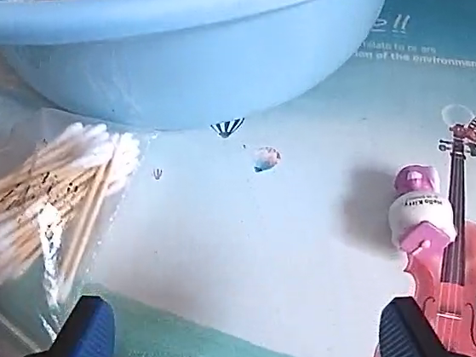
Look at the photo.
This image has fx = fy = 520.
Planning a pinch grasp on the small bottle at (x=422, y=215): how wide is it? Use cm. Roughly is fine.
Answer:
2 centimeters.
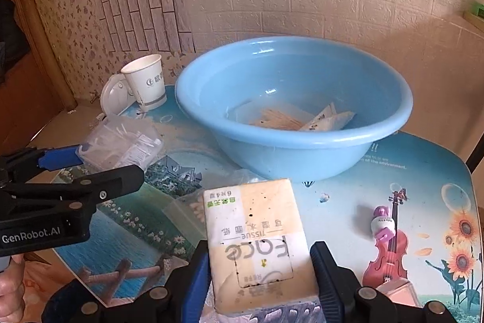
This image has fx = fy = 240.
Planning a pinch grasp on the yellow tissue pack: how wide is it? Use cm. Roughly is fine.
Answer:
4 centimeters.
